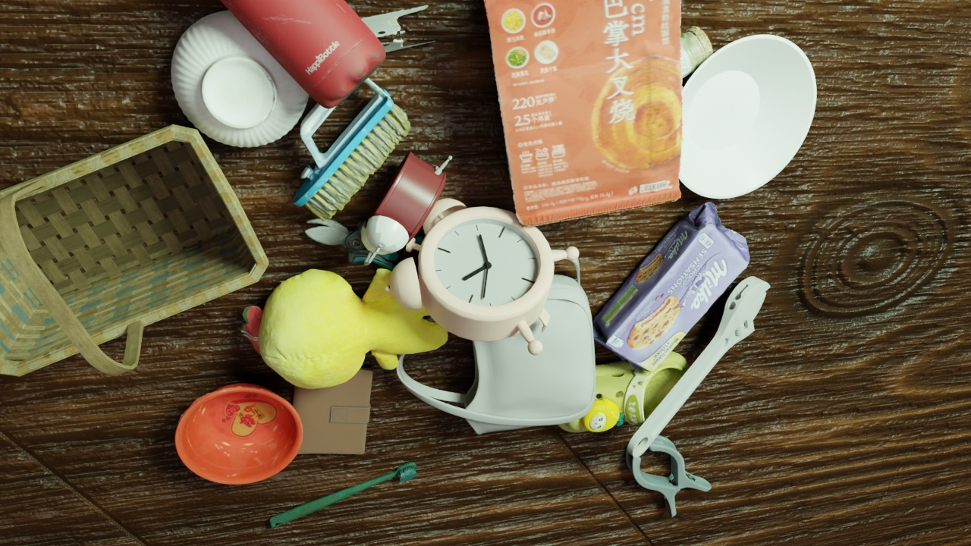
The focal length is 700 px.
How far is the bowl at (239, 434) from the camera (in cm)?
76.2
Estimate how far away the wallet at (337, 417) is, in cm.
80.3
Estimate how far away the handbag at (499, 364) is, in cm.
78.8
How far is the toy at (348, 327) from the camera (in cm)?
71.5
